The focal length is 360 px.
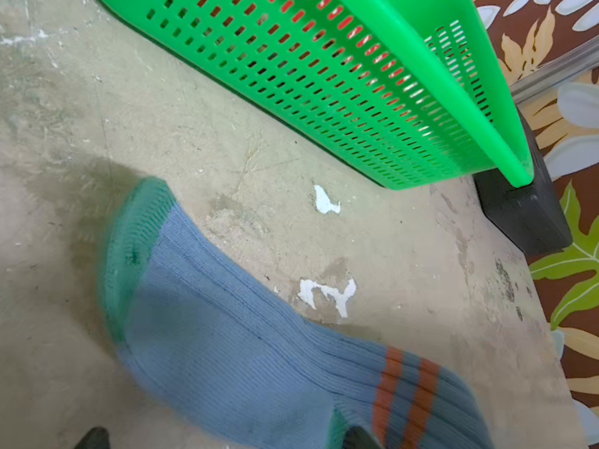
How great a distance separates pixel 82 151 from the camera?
0.139 meters

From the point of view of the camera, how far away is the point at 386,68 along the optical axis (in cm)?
20.2

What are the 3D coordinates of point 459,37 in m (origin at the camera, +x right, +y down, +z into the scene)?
(0.148, -0.168, 0.396)

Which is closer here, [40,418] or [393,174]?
[40,418]

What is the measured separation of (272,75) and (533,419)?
454 millimetres

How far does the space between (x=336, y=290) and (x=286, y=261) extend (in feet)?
0.154

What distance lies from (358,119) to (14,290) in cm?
20.8

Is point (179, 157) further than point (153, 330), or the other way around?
point (179, 157)

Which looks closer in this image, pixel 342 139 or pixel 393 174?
pixel 342 139

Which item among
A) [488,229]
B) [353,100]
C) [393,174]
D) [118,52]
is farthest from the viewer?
[488,229]

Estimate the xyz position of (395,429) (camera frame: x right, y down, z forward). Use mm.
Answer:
(51, 107, 207)

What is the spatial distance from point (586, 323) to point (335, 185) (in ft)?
1.975

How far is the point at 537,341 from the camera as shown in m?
0.560

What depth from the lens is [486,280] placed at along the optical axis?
0.484 meters

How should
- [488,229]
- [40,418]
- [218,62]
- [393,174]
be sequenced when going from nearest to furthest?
[40,418] < [218,62] < [393,174] < [488,229]

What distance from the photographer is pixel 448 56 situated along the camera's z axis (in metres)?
0.398

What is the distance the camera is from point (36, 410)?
0.098 m

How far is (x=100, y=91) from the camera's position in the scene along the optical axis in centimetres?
15.6

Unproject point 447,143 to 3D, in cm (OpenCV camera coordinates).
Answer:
(9.5, -4.9, 26.7)

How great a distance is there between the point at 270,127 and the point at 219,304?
13.3 cm

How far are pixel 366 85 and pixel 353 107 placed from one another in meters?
0.019

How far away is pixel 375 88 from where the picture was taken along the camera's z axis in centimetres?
21.6

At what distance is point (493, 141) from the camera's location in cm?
24.0
